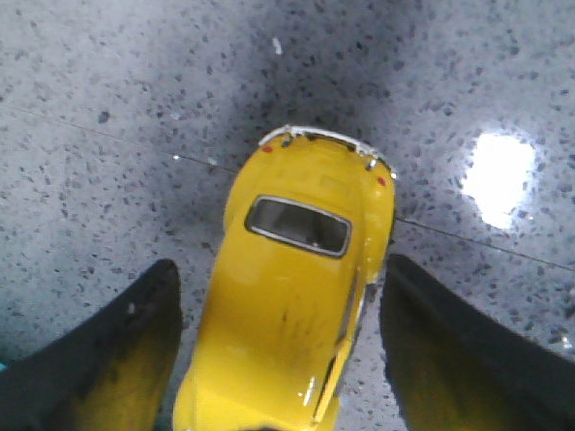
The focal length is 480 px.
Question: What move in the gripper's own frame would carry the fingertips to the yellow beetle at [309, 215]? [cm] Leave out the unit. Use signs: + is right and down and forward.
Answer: [+0.8, -2.4, +0.6]

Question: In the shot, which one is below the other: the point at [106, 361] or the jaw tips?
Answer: the point at [106, 361]

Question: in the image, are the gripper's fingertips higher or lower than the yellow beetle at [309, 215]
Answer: lower

